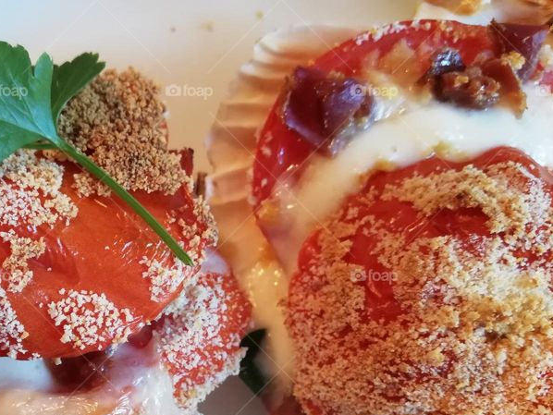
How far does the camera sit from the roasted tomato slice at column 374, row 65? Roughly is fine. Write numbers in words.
two hundred six millimetres
